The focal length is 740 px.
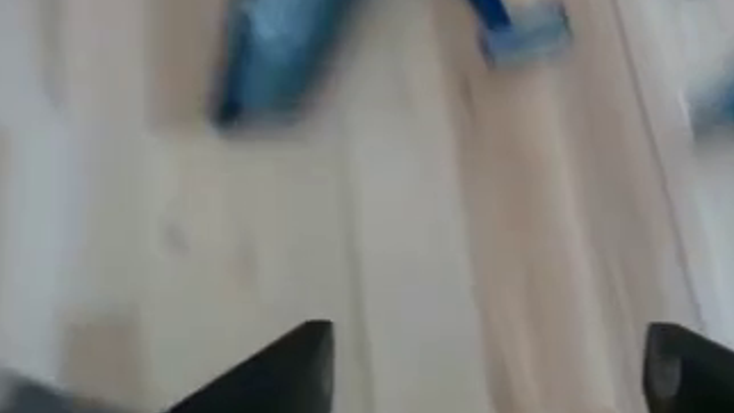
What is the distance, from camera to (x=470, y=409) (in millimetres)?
267

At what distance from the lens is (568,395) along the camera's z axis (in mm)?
260

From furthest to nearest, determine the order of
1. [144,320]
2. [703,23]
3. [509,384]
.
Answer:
[144,320], [703,23], [509,384]

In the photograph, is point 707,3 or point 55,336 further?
point 55,336

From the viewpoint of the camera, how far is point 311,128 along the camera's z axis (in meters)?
0.32

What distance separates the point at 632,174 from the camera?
0.28 metres

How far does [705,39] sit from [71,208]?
0.28 m

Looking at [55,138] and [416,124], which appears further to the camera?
[55,138]

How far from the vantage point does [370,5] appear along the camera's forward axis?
334 mm

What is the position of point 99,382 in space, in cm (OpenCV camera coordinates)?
(-10.9, 7.2, 30.9)

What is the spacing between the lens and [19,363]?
321mm

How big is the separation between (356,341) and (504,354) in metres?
0.06

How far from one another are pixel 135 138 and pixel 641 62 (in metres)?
0.22

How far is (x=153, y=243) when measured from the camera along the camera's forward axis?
323mm

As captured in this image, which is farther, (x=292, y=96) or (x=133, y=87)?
(x=133, y=87)

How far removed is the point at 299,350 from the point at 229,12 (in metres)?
0.28

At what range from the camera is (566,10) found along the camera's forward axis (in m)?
0.31

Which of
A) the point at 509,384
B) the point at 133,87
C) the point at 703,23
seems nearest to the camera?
the point at 509,384

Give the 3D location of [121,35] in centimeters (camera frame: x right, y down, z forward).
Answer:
(-11.6, -8.1, 36.4)

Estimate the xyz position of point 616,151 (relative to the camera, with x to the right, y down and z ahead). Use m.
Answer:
(0.098, -0.021, 0.283)

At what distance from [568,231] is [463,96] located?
0.237ft

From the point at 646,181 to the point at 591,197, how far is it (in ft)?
0.07

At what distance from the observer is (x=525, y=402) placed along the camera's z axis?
0.863ft
